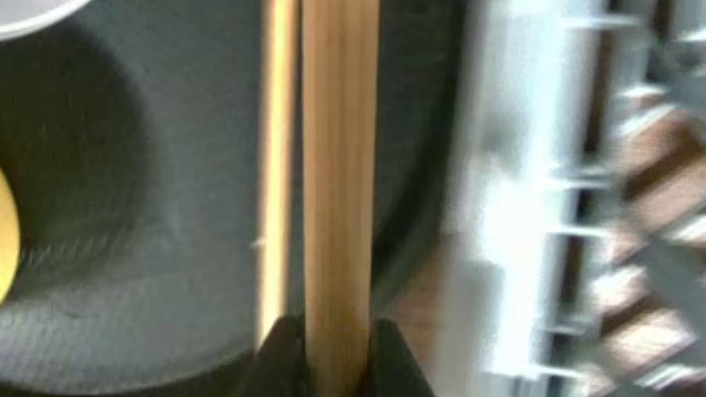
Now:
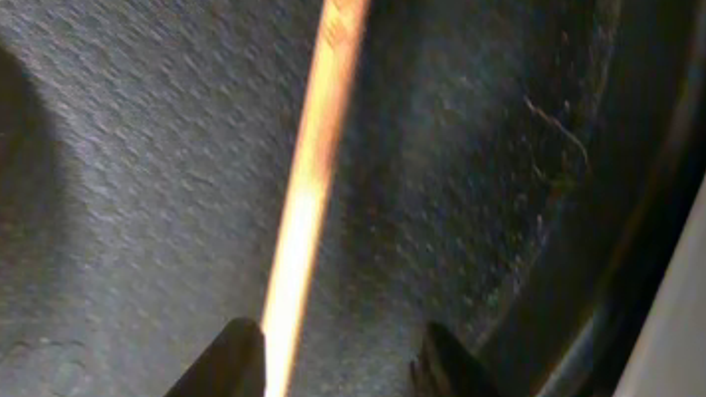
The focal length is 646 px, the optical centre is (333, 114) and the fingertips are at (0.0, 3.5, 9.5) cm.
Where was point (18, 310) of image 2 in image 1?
[121, 204]
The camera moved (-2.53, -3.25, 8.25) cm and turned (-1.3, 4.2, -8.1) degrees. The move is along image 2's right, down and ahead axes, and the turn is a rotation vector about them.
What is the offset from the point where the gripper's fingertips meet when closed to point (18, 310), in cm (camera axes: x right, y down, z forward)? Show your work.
Match in image 1: (121, 204)
Lens distortion: small
Without the rotation = (121, 204) rotated by (1.3, -4.2, 8.1) degrees = (58, 157)
Disparity in y = 157 - 310 = -153 px
Pixels from centre = 157 - 114 = 43 px
Depth = (focal length * move down - pixels from centre * move ahead) / disparity = (646 * (-3.25) - 43 * 8.25) / (-153) = (-2099.5 - 354.75) / (-153) = -2454.25 / (-153) = 16.0 cm
Right of the camera = (x - centre x) * depth / focal length = (18 - 333) * 16.0 / 646 = -7.8 cm
Down from the camera = (y - centre y) * depth / focal length = (310 - 114) * 16.0 / 646 = 4.9 cm
Offset = (right, down, depth) - fingertips = (-7.8, 4.9, 16.0) - (0.0, 3.5, 9.5) = (-7.8, 1.4, 6.5) cm
Between the fingers? no
